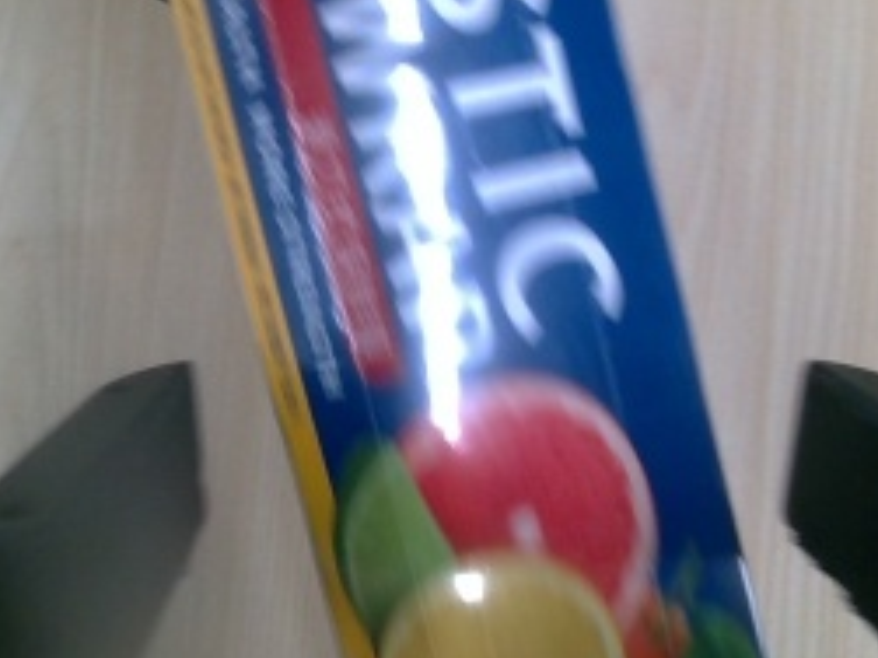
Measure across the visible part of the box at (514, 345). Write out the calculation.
True span: about 4.6 cm
Edges: (278, 405), (678, 304)
Span in the image = sqrt((678 - 278)^2 + (405 - 304)^2) = 413 px
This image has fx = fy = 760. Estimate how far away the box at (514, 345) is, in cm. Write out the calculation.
Depth = focal length * true span / span in the image = 760 * 4.6 / 413 = 8.5 cm
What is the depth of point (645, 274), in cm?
8.5
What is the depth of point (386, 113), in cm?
8.0
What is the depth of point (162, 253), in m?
0.211
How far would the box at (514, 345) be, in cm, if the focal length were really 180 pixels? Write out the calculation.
Depth = focal length * true span / span in the image = 180 * 4.6 / 413 = 2.0 cm
